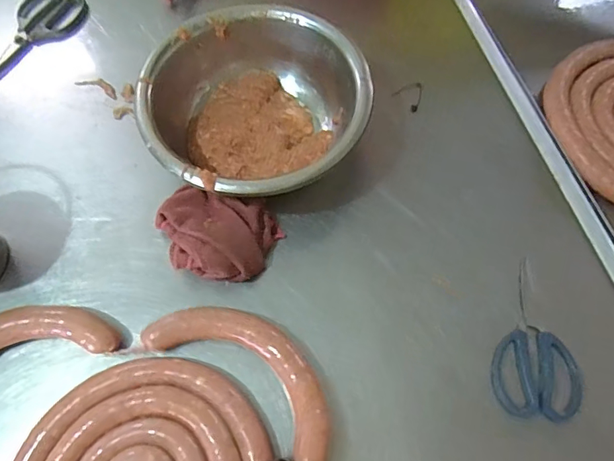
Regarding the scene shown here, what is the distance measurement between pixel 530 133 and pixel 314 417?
482 millimetres

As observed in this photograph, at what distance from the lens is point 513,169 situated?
631mm

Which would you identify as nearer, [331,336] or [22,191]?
[331,336]

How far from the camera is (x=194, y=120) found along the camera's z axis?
668 mm

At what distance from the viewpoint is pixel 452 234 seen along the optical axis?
2.011 ft

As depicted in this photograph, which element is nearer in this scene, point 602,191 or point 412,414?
point 412,414

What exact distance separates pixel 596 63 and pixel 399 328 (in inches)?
20.15

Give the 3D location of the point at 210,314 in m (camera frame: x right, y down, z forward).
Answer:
(-0.113, 0.099, 0.540)

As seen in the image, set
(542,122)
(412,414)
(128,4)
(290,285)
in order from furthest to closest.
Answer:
(128,4)
(542,122)
(290,285)
(412,414)

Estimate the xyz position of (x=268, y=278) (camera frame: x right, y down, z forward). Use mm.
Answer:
(-50, 62, 597)

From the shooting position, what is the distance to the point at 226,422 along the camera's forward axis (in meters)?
0.49

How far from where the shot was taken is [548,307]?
576mm

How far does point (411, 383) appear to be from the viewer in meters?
0.54

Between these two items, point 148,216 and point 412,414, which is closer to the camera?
point 412,414

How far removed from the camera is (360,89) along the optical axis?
1.902 feet

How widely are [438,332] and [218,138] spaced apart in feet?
1.27

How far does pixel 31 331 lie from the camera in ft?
1.72

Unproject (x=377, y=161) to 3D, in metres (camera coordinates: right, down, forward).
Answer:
(0.099, -0.097, 0.647)

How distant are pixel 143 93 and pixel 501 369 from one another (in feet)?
1.80

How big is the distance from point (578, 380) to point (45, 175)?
737 millimetres

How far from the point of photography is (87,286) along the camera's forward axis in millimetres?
585

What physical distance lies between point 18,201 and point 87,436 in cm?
33.8

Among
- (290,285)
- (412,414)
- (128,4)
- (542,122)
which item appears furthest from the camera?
(128,4)
